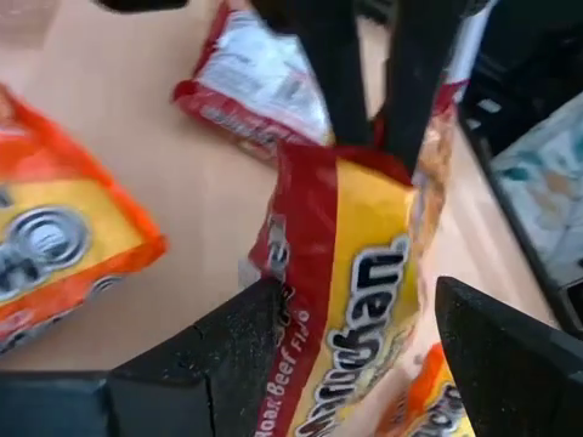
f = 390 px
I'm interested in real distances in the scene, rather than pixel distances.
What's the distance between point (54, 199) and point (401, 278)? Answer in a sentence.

It comes to 12.3 cm.

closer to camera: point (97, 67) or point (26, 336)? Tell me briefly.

Point (26, 336), by the look of it.

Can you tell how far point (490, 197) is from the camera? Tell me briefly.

About 42.8 cm.

